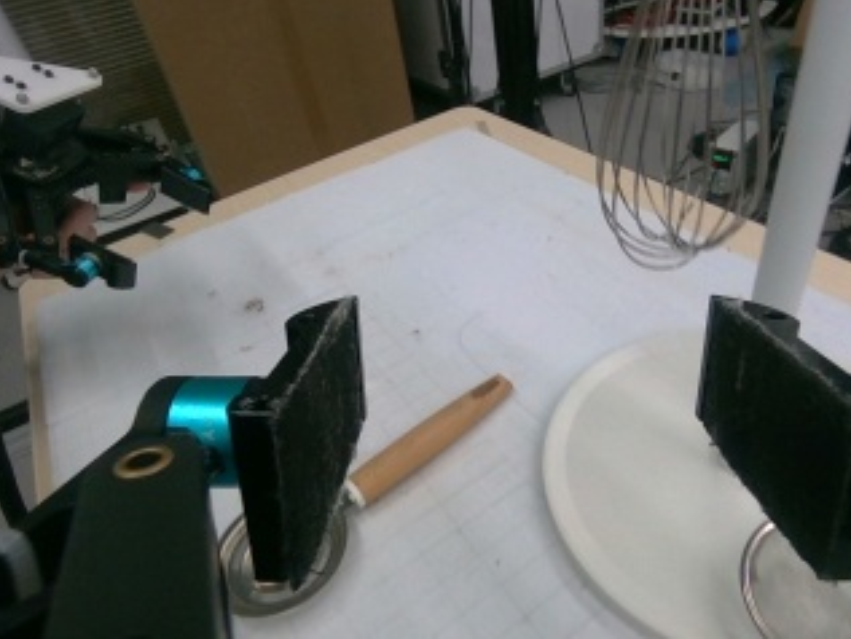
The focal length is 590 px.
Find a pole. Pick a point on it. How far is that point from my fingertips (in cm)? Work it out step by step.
Where the fingertips would meet: pixel (519, 349), depth ≈ 11.2 cm
Pole: pixel (817, 143), depth ≈ 19.3 cm
Forward = object depth - fingertip depth = 19.3 - 11.2 = 8.1 cm
Right of the fingertips ≈ 10.6 cm
Down from the fingertips ≈ -6.4 cm
Distance = sqrt(forward^2 + right^2 + down^2) = sqrt(8.1^2 + 10.6^2 + (-6.4)^2) = 14.8 cm
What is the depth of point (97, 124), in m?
2.274
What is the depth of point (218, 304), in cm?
51.2
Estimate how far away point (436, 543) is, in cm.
31.1
